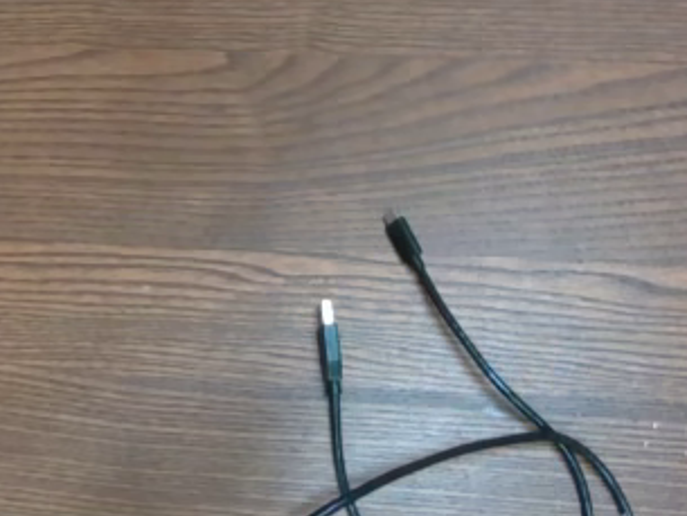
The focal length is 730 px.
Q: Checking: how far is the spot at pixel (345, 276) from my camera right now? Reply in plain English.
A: The distance from the camera to the spot at pixel (345, 276) is 398 millimetres.
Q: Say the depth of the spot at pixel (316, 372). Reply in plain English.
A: The z-distance from the camera to the spot at pixel (316, 372) is 382 millimetres.
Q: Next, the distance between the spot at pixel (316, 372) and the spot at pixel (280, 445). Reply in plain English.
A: The real-world distance between the spot at pixel (316, 372) and the spot at pixel (280, 445) is approximately 42 millimetres.
